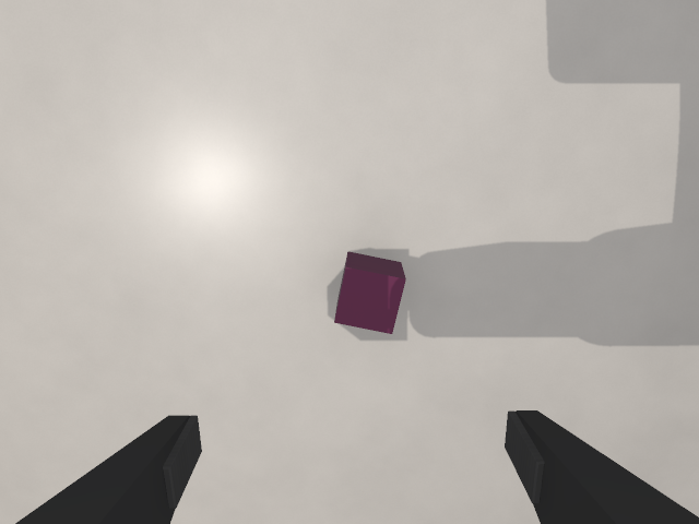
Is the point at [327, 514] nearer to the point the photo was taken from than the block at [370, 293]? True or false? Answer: false
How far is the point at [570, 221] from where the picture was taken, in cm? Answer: 24.6 centimeters
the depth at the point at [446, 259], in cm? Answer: 25.4 centimeters
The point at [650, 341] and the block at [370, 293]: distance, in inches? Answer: 6.6 inches
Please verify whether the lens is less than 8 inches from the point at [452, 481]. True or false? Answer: false
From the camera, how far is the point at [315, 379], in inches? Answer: 10.9 inches
